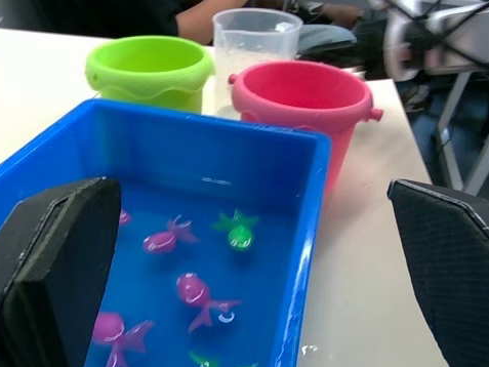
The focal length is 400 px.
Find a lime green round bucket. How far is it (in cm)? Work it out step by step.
Pixel: (155, 75)
Edges: (87, 58), (206, 78)
Size in pixels = √((206 − 87)² + (78 − 58)²) = 121 px
Physical size ≈ 10.6 cm
Depth = focal length × physical size ÷ size in pixels = 400 × 10.6 ÷ 121 = 35.0 cm
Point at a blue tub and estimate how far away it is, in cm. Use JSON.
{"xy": [162, 169], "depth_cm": 32.7}
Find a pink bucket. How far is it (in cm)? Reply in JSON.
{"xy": [317, 97], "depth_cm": 36.1}
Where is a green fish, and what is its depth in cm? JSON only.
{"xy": [239, 226], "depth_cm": 29.2}
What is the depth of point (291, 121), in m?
0.291
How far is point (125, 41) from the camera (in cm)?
39.4
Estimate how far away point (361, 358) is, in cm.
22.5
